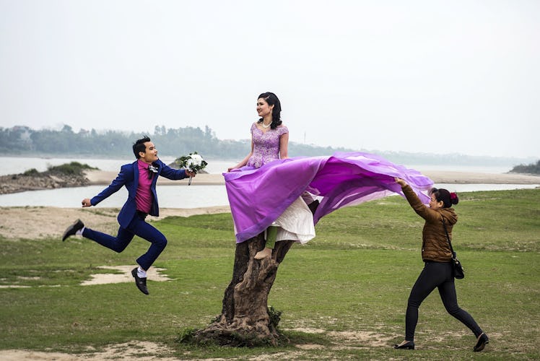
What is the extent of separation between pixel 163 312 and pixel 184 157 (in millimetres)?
4733

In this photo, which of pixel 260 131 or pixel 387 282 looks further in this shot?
pixel 387 282

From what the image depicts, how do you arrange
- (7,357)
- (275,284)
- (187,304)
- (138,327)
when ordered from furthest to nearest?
1. (275,284)
2. (187,304)
3. (138,327)
4. (7,357)

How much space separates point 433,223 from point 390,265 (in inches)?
486

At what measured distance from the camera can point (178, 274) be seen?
777 inches

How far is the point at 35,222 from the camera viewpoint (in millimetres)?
29391

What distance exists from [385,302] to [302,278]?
4211 mm

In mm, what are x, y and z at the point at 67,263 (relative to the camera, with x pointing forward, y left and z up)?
(22531, 7041, -2874)

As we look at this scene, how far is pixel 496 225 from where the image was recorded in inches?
1321

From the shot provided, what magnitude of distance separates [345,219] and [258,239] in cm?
2591

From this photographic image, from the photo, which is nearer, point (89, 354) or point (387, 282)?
point (89, 354)

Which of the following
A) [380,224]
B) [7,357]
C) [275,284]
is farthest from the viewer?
[380,224]

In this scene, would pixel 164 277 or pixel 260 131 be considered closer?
pixel 260 131

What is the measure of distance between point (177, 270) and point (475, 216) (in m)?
20.8

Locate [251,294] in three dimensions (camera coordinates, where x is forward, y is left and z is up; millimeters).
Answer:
(10164, 289, -1783)

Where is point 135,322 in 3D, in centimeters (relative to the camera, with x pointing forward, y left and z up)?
(1280, 266, -280)

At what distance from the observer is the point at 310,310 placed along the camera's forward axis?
1412cm

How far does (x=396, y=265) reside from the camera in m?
21.4

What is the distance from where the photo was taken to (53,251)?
24453mm

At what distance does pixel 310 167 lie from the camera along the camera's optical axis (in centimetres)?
966

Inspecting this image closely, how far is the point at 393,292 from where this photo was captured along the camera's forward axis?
16.5m

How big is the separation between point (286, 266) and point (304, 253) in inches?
144

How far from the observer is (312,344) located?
1048 centimetres
